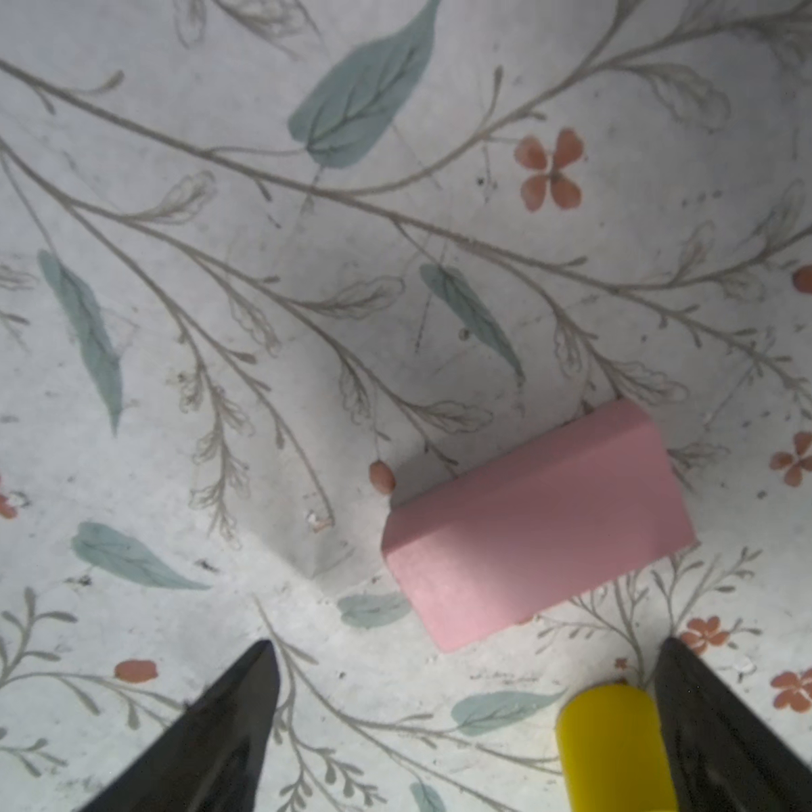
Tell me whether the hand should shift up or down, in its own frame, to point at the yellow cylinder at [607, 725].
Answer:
Move the gripper down.
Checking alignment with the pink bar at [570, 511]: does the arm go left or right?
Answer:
Right, I think.
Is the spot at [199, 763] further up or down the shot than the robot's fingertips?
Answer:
The spot at [199, 763] is further down in the shot.
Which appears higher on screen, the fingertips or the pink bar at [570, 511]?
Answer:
In the camera image, the pink bar at [570, 511] appears higher than the fingertips.
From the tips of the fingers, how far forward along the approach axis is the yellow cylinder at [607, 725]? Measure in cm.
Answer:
Roughly 0.8 cm ahead of the tips.
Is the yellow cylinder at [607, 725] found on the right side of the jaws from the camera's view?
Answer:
Yes
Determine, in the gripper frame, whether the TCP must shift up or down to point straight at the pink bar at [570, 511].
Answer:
Go up.
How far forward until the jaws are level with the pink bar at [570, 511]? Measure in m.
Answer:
The pink bar at [570, 511] is 0.012 m ahead.
